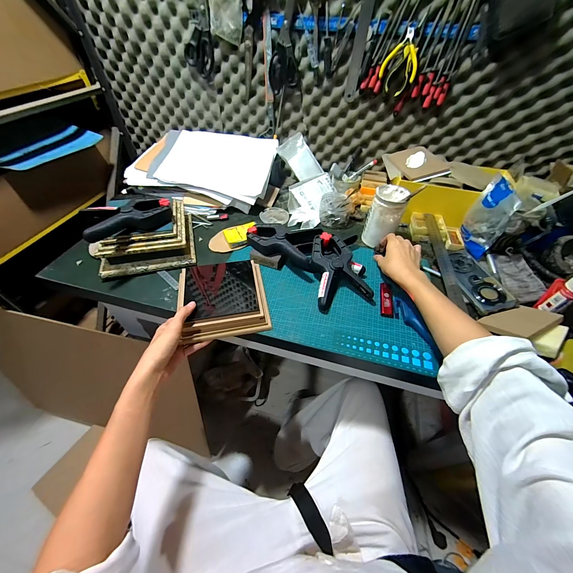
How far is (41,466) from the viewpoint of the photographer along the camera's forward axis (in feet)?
3.022

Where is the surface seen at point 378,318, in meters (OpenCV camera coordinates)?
(0.177, 0.062, 0.491)

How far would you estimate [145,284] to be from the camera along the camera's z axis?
533 mm

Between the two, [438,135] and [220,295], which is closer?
[438,135]

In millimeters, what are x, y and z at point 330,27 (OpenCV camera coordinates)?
(98, -580, 569)

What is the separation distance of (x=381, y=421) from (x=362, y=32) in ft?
2.847

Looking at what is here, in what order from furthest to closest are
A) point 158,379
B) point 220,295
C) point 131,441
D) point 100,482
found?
point 220,295, point 158,379, point 131,441, point 100,482

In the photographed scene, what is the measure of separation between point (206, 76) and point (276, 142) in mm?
252

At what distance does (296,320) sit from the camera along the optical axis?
482 mm

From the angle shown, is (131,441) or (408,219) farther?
(408,219)

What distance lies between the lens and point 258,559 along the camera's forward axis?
0.408 meters

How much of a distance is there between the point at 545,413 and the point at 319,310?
0.322 meters

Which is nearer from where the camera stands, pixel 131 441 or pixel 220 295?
pixel 131 441

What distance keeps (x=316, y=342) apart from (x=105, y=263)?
18.38 inches

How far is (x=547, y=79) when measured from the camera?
0.533 m

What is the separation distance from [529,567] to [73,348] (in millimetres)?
954

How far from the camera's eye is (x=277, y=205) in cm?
75.3

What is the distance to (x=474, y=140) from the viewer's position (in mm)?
649

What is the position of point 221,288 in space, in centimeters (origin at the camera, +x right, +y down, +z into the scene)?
(-33.9, 0.9, 133.2)

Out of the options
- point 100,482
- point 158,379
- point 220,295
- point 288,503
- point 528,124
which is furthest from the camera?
point 220,295

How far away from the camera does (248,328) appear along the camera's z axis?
1.520ft

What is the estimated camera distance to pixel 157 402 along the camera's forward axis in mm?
871

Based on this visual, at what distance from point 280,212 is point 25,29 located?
0.738m
